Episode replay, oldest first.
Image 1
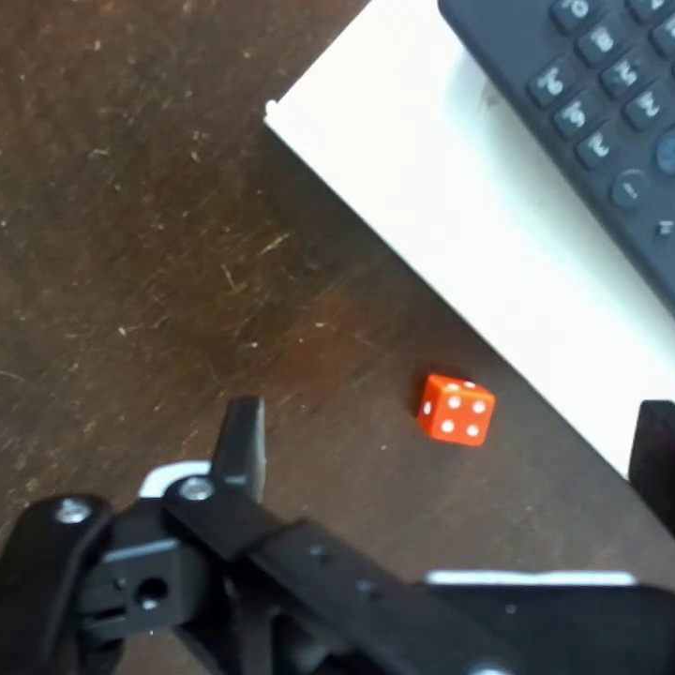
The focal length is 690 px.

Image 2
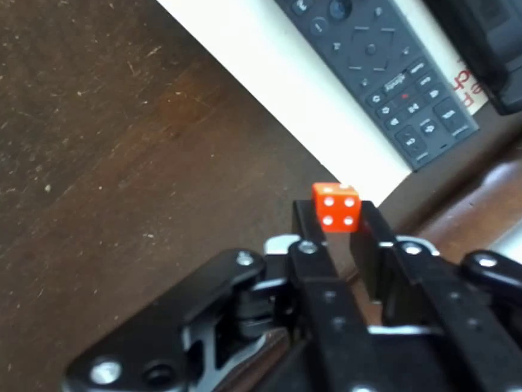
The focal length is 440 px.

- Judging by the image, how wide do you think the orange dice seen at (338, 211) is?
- Approximately 0.6 inches
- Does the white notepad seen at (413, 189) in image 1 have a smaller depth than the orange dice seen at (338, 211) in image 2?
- No
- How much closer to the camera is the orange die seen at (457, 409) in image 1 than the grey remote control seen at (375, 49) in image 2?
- 1.5 inches
